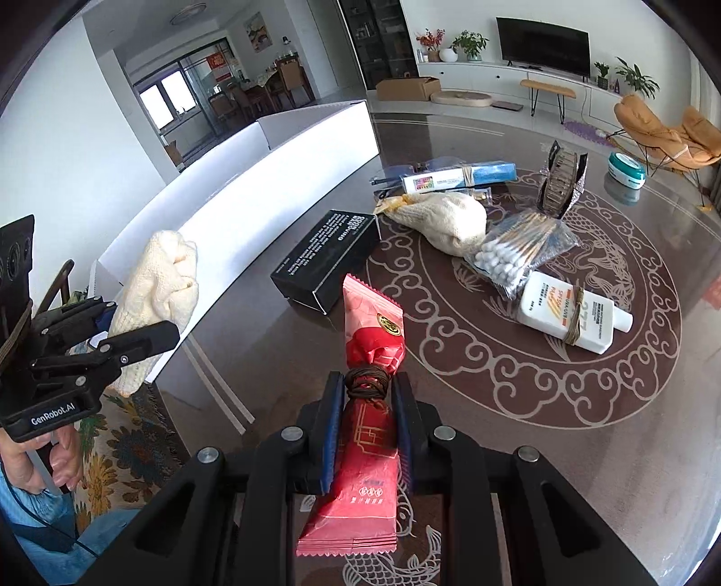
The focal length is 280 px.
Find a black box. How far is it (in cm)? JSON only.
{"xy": [344, 239], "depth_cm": 25.0}
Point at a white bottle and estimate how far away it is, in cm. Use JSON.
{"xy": [546, 308], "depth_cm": 18.1}
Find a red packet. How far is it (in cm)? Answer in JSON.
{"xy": [354, 519], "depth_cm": 6.8}
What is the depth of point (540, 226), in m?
0.226
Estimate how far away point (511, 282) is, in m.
0.194
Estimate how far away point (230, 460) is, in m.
0.067
